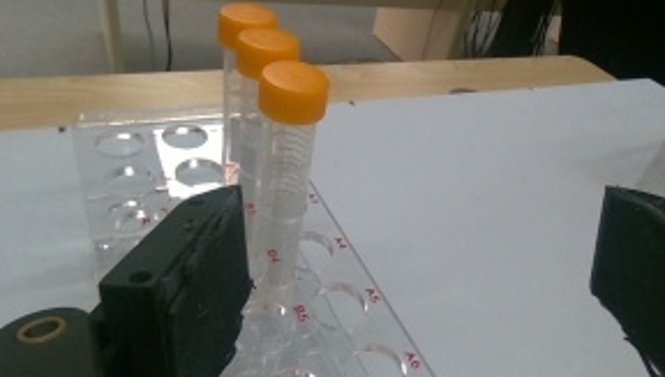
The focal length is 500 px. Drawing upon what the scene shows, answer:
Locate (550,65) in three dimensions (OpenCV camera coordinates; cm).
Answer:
(26.5, -14.8, 59.4)

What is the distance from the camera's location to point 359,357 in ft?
0.458

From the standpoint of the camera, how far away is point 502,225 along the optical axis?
0.306 meters

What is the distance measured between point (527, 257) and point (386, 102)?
0.178m

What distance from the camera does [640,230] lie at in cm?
8.4

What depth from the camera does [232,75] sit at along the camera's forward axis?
0.191 m

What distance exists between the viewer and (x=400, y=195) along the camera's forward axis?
314mm

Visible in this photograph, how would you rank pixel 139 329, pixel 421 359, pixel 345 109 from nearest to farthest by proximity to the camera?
1. pixel 139 329
2. pixel 421 359
3. pixel 345 109

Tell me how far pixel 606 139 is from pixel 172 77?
1.226 feet

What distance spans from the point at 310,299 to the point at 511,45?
1.498 m

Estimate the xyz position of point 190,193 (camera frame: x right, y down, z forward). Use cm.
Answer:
(-5.1, 0.2, 18.4)

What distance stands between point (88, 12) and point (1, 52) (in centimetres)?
43.7

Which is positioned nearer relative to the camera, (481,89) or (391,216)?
(391,216)

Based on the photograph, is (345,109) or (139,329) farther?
(345,109)

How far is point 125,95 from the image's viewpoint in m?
0.390

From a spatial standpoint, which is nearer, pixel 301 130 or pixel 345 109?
pixel 301 130

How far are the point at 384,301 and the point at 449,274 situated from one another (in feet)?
0.399

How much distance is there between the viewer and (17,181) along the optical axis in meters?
0.271

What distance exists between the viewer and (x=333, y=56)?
6.834 ft

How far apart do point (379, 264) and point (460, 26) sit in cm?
169.4

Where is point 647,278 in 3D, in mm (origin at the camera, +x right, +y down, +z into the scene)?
(55, 16, 82)

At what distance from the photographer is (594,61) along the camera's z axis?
132.6cm

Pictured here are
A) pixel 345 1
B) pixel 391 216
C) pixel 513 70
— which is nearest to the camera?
pixel 391 216
